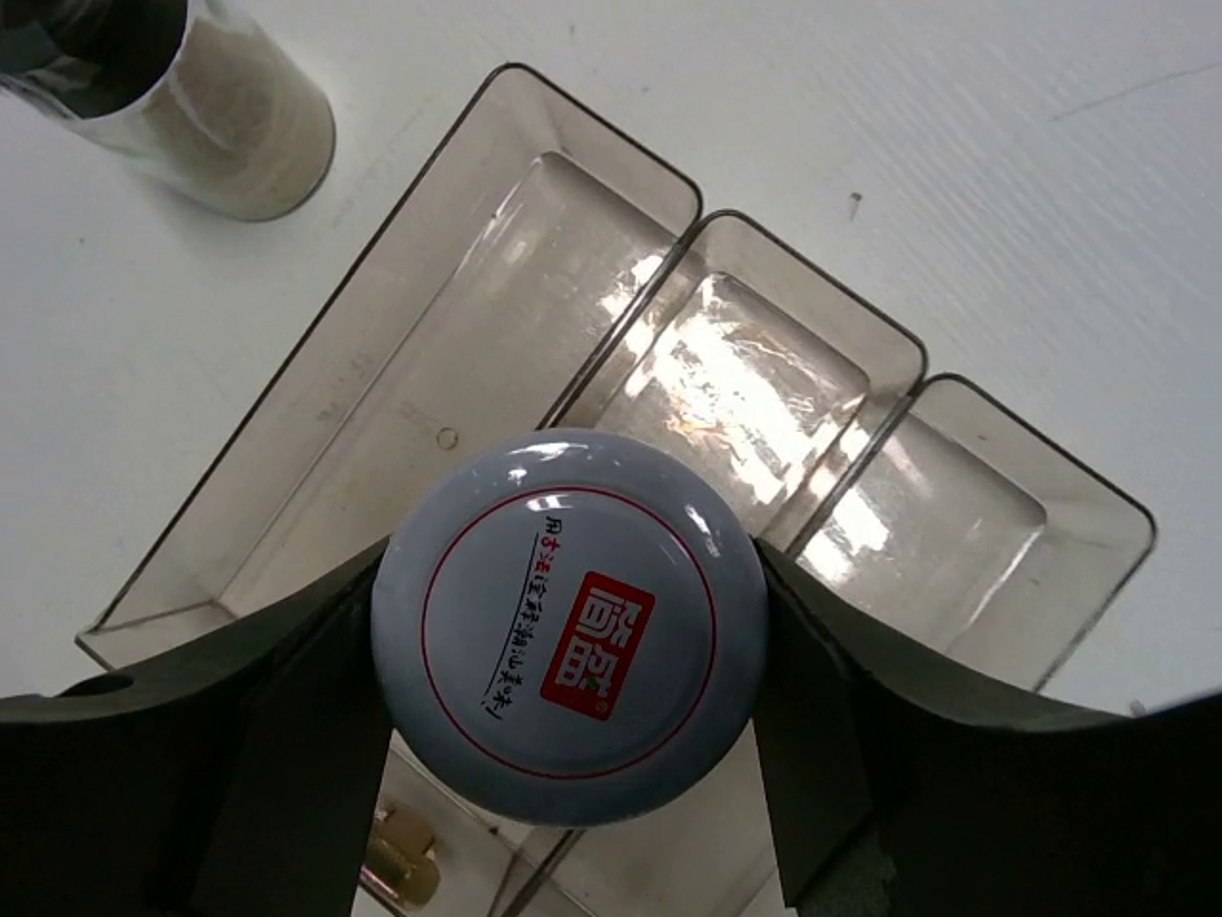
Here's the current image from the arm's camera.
object width the pale round lid @ (x=569, y=600):
2.3 in
estimated depth of the pale round lid @ (x=569, y=600):
4.3 in
